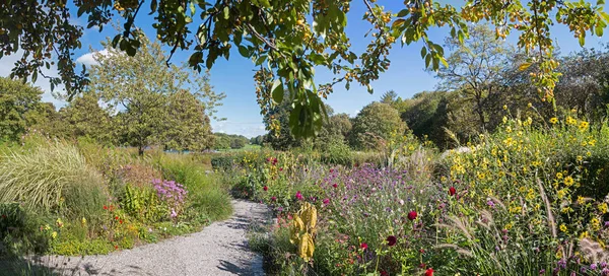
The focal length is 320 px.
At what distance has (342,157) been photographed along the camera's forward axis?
10633 mm

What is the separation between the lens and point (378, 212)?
11.0 ft

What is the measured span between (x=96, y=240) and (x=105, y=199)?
72 centimetres

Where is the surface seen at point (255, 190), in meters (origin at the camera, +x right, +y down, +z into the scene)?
(-1.18, 1.26, 7.65)

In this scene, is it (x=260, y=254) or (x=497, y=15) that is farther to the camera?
(x=260, y=254)

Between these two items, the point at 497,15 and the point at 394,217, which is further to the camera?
the point at 394,217

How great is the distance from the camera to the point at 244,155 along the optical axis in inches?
464

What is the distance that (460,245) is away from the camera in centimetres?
214

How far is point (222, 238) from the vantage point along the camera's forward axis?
475 centimetres

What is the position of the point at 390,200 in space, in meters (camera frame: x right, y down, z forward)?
(0.96, 0.70, 3.55)

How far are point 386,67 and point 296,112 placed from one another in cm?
180

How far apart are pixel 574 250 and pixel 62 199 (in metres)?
5.75

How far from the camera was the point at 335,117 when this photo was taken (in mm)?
38219

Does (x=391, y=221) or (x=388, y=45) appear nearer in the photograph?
(x=388, y=45)

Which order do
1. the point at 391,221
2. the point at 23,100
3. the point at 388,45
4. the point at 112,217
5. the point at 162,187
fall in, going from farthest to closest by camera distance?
1. the point at 23,100
2. the point at 162,187
3. the point at 112,217
4. the point at 391,221
5. the point at 388,45

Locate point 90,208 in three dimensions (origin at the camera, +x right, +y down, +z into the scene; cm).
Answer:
(-294, 97, 439)

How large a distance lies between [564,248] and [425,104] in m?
34.0

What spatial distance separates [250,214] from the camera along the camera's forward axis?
20.2 ft

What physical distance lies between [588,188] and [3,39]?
234 inches

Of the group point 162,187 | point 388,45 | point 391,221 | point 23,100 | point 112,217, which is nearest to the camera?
point 388,45

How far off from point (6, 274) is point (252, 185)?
18.0 feet

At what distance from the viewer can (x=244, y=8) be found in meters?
1.16

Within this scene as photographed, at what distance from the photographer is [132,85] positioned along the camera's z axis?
12969mm
